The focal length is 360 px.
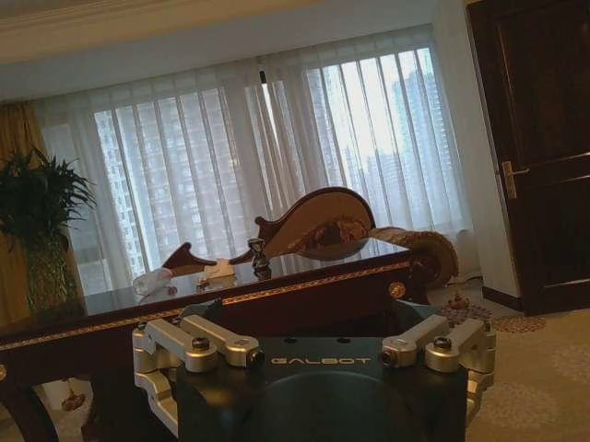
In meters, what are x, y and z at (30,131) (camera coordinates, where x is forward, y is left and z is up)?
(2.901, 2.127, 0.758)

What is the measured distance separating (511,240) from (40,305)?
10.047 feet

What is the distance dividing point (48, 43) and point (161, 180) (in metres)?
1.233

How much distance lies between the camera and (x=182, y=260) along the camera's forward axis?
8.357 feet

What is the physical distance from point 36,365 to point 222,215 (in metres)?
2.234

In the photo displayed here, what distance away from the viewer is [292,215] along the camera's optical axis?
2.552 m

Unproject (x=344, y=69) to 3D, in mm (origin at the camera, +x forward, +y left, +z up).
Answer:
(3114, -455, 1344)

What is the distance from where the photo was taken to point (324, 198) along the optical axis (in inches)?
99.57

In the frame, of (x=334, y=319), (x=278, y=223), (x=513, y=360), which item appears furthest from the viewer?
(x=278, y=223)

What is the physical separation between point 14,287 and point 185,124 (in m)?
1.931

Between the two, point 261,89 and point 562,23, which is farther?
point 261,89

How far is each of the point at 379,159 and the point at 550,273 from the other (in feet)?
5.016

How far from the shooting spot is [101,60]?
2386 mm

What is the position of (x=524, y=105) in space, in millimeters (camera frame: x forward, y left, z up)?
(2151, -1398, 716)

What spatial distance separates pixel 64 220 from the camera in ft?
8.110

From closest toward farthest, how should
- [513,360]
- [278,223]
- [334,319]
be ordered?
[334,319], [513,360], [278,223]

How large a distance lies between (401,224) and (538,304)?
1.205m

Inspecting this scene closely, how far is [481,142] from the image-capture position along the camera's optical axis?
234.3 centimetres

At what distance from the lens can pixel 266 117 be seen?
122.63 inches

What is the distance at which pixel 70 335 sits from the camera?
3.045 ft

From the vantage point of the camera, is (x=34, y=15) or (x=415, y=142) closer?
(x=34, y=15)

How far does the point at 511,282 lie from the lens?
2.383 m

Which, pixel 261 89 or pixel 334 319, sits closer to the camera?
pixel 334 319
